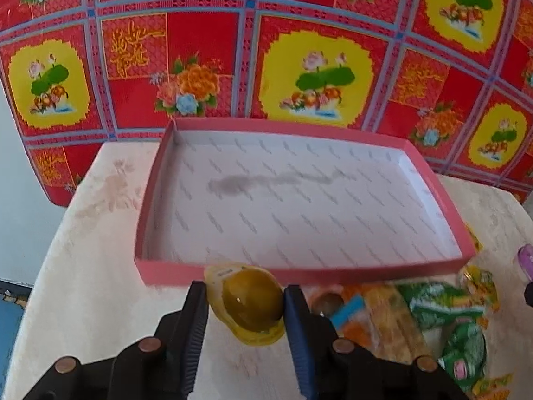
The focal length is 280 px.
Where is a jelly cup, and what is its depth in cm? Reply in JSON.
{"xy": [253, 305], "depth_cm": 11.1}
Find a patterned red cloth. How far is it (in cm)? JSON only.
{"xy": [301, 17], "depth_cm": 20.4}
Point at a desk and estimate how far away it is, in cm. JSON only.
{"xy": [79, 319], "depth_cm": 15.9}
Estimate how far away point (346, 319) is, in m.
0.154
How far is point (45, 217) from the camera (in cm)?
40.3
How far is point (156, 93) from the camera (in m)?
0.260
